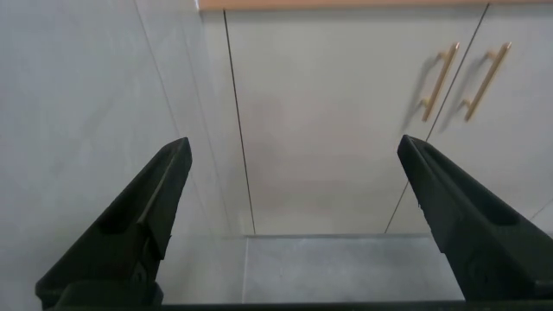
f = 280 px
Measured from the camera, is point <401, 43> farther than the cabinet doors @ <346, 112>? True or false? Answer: false
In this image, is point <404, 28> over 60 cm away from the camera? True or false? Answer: false
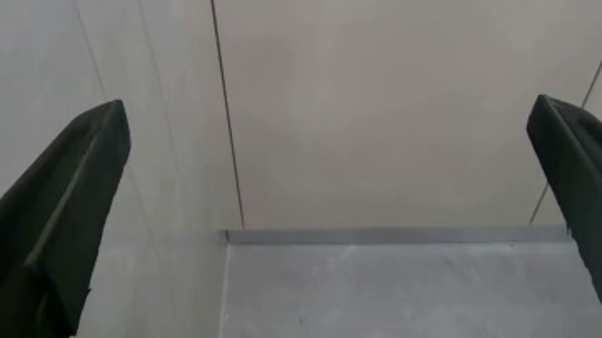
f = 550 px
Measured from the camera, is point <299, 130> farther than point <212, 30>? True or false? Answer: true
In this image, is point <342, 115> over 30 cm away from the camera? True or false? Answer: true
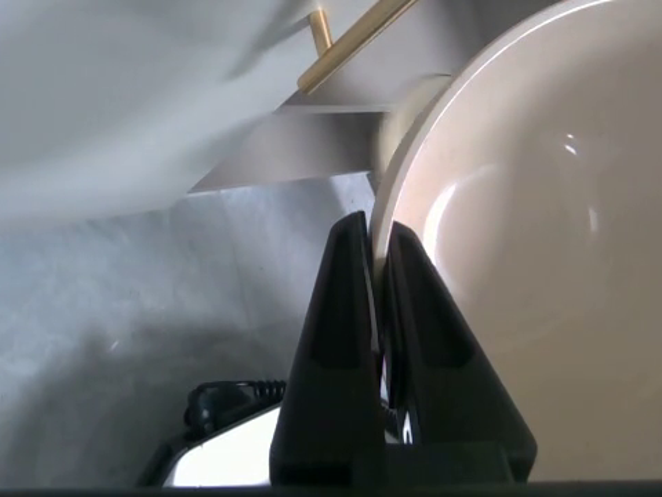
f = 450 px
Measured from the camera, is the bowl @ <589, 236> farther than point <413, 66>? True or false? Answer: false
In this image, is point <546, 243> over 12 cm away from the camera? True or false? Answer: true
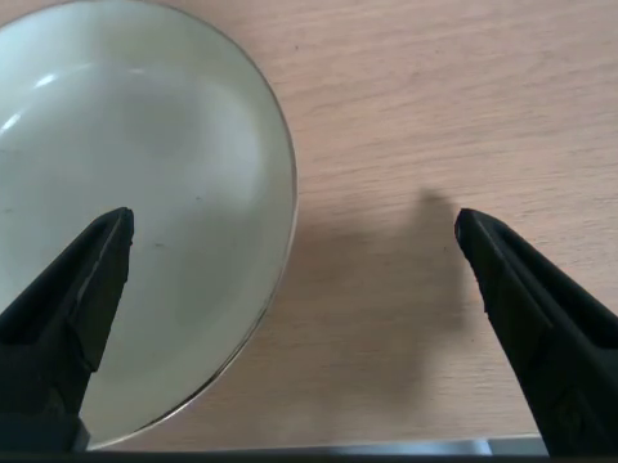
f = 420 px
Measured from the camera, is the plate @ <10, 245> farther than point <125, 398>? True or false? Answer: true
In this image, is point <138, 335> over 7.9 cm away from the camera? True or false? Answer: true
